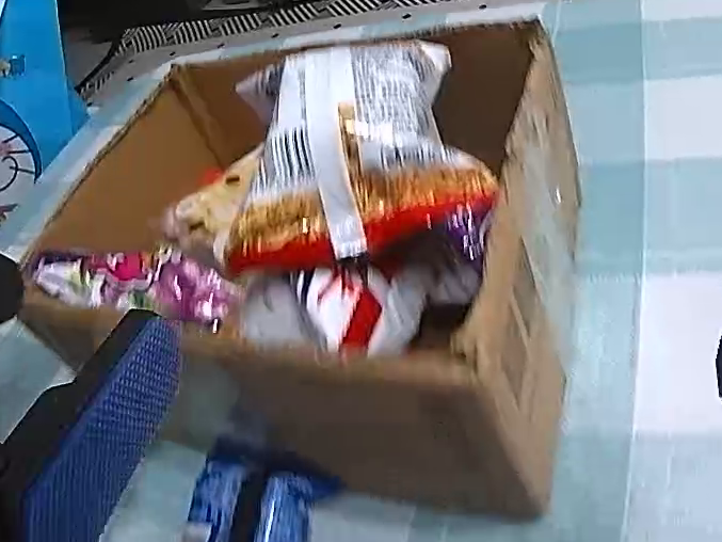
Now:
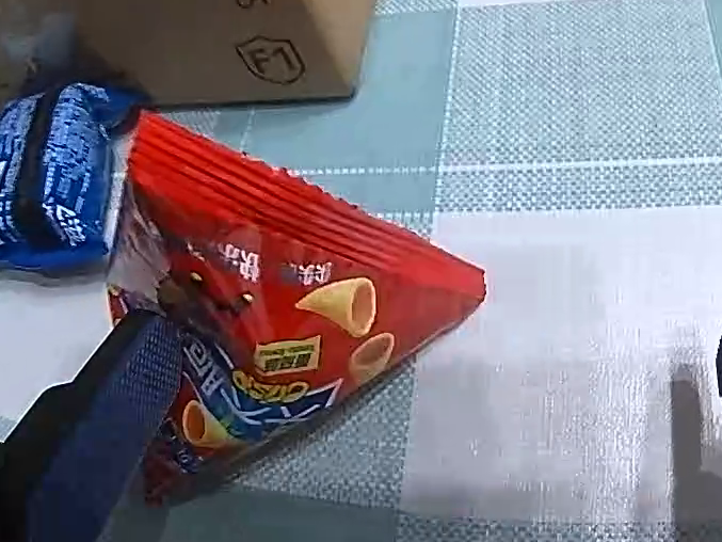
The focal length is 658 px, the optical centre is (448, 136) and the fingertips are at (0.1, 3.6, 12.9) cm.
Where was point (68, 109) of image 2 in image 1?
[276, 498]
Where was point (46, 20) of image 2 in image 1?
[252, 419]
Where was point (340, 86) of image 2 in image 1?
[531, 509]
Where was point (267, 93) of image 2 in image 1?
[465, 508]
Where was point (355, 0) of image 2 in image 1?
[549, 439]
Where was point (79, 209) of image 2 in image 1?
out of view
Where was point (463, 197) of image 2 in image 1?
out of view
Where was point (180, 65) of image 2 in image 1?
[388, 481]
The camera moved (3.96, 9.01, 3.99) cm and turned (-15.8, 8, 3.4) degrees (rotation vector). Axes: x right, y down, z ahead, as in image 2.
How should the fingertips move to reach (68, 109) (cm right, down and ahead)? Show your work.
Match in image 1: (276, 498)
Lens distortion: too large to triangulate
Estimated depth ≈ 19.2 cm
Right of the camera ≈ -12.6 cm
Down from the camera ≈ -0.9 cm
From the fingertips = (right, down, depth) - fingertips = (-12.6, -0.9, 19.2) - (0.1, 3.6, 12.9) = (-12.7, -4.5, 6.3) cm
Would closing now pinch that exact spot? no
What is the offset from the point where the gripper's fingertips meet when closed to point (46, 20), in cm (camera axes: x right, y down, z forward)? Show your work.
Match in image 1: (252, 419)
Lens distortion: too large to triangulate
Estimated depth ≈ 18.9 cm
Right of the camera ≈ -13.6 cm
Down from the camera ≈ -3.9 cm
From the fingertips = (right, down, depth) - fingertips = (-13.6, -3.9, 18.9) - (0.1, 3.6, 12.9) = (-13.7, -7.5, 6.0) cm
Would closing now pinch that exact spot? no
